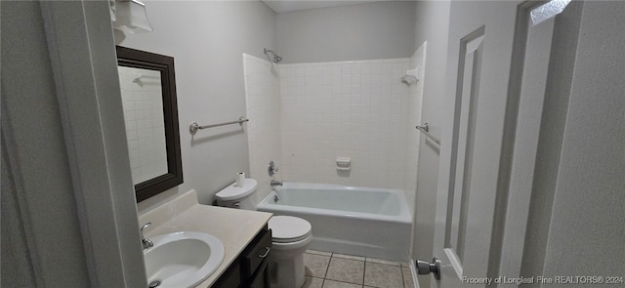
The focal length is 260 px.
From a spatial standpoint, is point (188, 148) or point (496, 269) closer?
point (496, 269)

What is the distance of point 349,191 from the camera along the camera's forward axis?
10.2 feet

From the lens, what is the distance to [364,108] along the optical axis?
9.73 ft

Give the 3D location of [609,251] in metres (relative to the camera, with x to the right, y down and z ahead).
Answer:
(0.31, 0.11, 0.27)

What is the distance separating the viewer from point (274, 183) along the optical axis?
2.97 metres

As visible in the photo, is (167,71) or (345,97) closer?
(167,71)

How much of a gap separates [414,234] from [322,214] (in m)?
0.84

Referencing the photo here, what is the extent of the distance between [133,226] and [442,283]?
843 mm

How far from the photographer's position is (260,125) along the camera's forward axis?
269 cm

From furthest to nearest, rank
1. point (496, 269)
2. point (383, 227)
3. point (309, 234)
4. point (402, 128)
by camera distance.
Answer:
point (402, 128) → point (383, 227) → point (309, 234) → point (496, 269)

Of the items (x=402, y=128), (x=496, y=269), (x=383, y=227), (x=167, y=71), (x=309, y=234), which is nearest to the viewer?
(x=496, y=269)

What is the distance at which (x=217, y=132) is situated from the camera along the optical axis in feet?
6.56

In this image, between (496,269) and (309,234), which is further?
(309,234)

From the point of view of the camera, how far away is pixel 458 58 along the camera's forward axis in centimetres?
71

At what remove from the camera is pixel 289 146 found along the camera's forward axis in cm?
329

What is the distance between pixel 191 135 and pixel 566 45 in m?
1.80

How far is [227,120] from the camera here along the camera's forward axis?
6.94 ft

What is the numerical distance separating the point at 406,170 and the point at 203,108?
2057mm

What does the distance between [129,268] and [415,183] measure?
2.17 m

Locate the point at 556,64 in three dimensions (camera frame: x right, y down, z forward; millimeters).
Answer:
(332, -108, 352)

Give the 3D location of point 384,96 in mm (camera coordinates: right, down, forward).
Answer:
(798, -532, 2875)

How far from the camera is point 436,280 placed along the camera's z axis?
2.95 feet

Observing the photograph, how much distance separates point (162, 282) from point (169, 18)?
1.41 m
